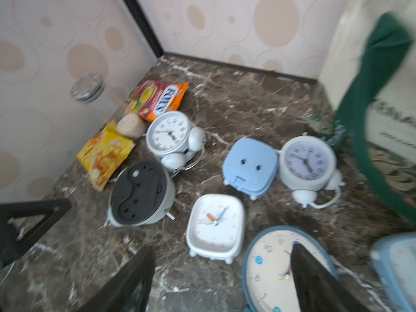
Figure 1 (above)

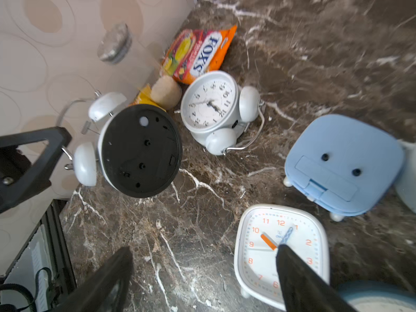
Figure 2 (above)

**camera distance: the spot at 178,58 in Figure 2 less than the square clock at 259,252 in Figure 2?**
no

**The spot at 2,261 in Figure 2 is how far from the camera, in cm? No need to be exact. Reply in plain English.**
Maybe 50 centimetres.

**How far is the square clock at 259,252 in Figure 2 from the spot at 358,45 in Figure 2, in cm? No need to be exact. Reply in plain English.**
Close to 29 centimetres.

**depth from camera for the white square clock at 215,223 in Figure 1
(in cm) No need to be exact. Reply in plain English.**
I'd estimate 29 centimetres.

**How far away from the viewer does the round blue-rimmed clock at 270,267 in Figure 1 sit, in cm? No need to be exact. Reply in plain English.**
Close to 24 centimetres.

